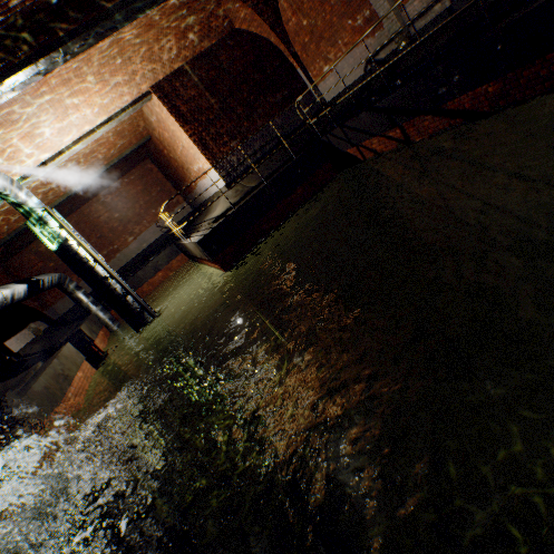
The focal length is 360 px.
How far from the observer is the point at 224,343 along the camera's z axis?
56.8ft

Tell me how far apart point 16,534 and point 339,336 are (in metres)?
8.08

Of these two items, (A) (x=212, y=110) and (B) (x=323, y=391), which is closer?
(B) (x=323, y=391)

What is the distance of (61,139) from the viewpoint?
10484 mm

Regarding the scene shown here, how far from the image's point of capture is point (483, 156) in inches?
280

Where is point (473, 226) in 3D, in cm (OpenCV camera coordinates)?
(491, -125, 872)

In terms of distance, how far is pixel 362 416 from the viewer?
8449 millimetres

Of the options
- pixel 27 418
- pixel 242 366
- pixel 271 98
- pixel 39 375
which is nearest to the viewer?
pixel 27 418

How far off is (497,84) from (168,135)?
36.9 feet

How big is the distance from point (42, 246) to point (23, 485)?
55.5 ft

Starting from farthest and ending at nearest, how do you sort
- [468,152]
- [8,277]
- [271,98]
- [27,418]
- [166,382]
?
[8,277] → [166,382] → [271,98] → [468,152] → [27,418]

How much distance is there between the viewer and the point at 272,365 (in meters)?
12.0

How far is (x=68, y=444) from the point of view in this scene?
23.3 feet

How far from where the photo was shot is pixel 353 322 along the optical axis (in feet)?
35.6

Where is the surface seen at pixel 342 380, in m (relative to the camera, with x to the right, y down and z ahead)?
(1.77, 2.77, 9.53)

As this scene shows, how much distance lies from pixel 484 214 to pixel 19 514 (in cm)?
1025

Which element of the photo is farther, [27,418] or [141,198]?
[141,198]

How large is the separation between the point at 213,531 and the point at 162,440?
4.06 metres

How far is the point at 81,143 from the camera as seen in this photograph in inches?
436

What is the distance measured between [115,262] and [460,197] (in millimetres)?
18382

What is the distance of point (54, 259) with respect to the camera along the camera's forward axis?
19.7 meters

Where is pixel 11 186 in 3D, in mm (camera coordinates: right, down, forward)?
(-7178, -2448, 9874)
